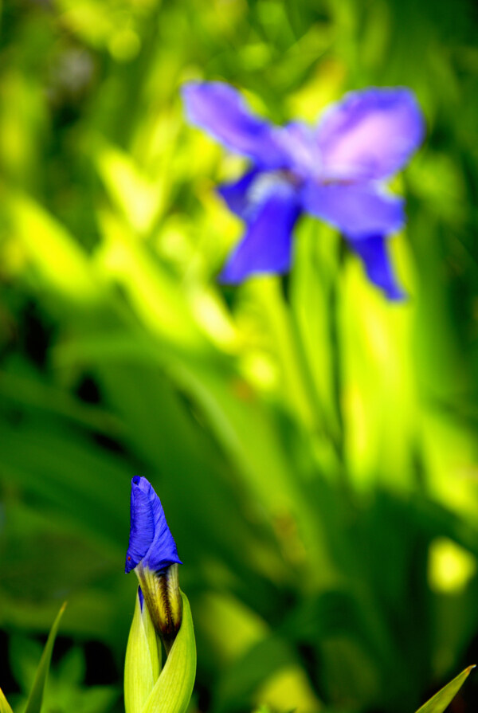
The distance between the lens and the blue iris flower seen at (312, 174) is 38.6 cm.
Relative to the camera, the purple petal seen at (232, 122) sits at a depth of 37.2 cm.
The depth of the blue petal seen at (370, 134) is 38.3 cm.
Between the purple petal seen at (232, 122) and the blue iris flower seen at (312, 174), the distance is 4.0 cm.
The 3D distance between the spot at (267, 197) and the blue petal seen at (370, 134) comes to 4.8 cm.
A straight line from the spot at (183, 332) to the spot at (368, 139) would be 12.1 cm long.
